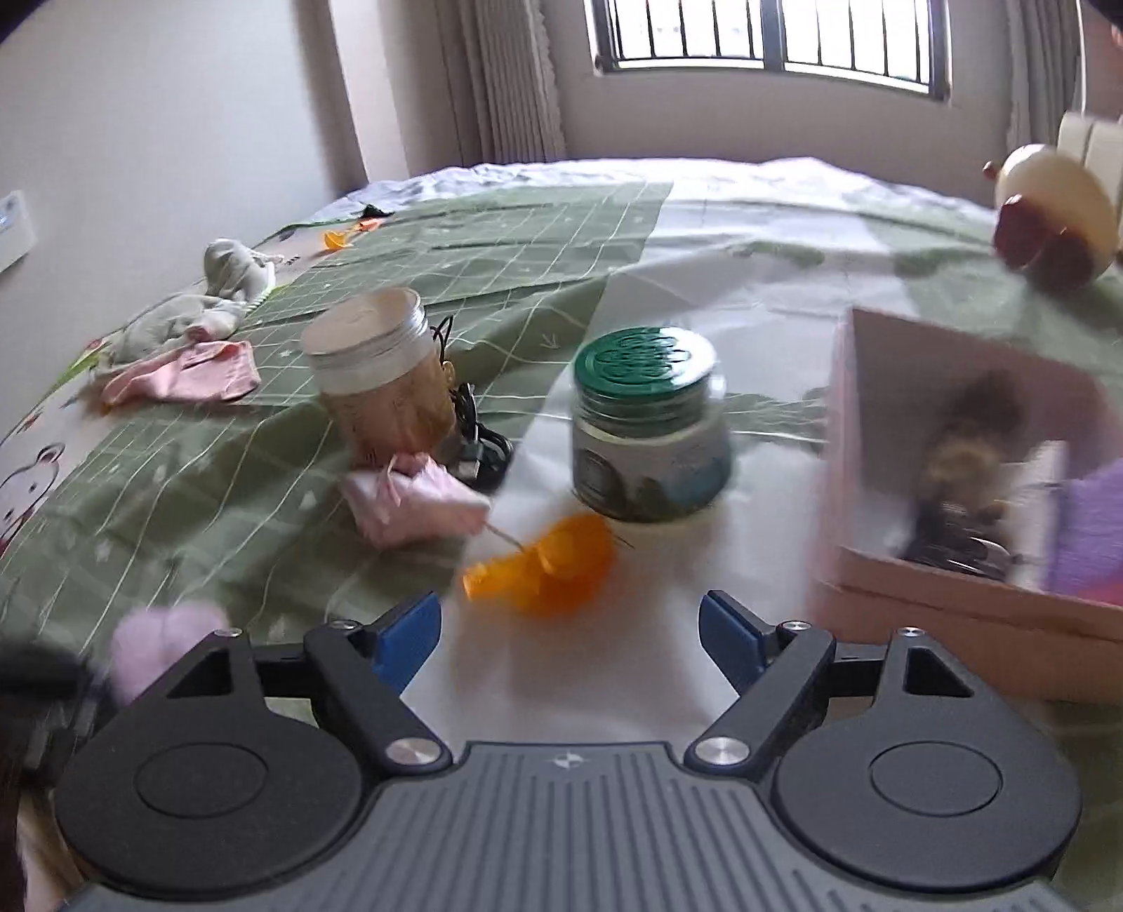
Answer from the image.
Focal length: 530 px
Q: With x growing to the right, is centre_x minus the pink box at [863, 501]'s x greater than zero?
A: no
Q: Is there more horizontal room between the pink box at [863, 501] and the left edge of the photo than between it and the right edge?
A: yes
